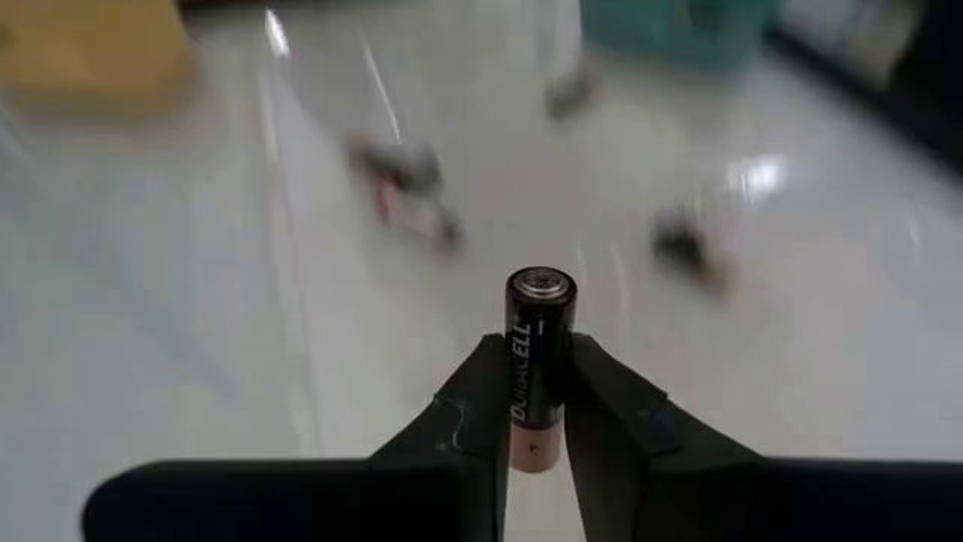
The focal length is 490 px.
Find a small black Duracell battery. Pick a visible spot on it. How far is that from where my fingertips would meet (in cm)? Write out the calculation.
Where the fingertips would meet: at (533, 357), depth ≈ 10.9 cm
Small black Duracell battery: at (539, 288), depth ≈ 9.3 cm
Forward = object depth - fingertip depth = 9.3 - 10.9 = -1.6 cm
Right of the fingertips ≈ 0.0 cm
Down from the fingertips ≈ -1.6 cm
Total distance = sqrt(forward^2 + right^2 + down^2) = sqrt((-1.6)^2 + 0.0^2 + (-1.6)^2) = 2.3 cm
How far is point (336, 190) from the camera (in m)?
0.328
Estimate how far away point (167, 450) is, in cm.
22.4
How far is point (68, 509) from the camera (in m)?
0.210
